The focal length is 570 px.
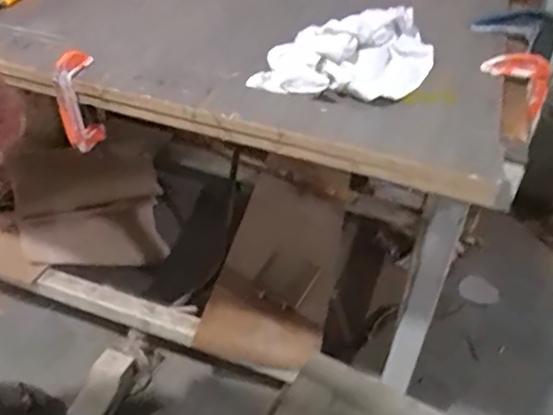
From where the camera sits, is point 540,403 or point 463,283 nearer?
point 540,403

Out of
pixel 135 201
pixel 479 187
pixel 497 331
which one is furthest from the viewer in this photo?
pixel 135 201

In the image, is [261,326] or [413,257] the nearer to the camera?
[261,326]

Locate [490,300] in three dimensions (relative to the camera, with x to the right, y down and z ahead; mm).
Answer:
(594, 258, 1581)

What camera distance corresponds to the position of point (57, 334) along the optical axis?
1455 mm

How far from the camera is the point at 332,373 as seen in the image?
2.647ft

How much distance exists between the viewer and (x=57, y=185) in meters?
1.600

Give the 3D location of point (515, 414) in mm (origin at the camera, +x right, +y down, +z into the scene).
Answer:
(567, 491, 1356)

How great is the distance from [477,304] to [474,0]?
2.624 ft

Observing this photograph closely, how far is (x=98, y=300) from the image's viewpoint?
1.333 meters

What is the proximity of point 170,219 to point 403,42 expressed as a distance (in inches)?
40.73

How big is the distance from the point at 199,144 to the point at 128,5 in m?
0.607

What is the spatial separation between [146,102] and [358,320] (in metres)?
0.945

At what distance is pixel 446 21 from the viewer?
3.459 feet

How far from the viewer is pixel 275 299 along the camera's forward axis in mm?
1345

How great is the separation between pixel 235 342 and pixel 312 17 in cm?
76.0

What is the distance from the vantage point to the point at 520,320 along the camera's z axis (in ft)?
5.038

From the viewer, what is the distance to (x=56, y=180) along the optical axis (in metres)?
1.606

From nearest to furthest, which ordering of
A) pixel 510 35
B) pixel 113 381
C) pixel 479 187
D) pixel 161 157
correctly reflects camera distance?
pixel 479 187
pixel 510 35
pixel 113 381
pixel 161 157

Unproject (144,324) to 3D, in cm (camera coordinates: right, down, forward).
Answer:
(-30.5, 26.9, 131.8)

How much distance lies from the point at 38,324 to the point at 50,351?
75mm

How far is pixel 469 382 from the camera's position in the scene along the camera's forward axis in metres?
1.427

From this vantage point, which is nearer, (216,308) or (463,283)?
(216,308)
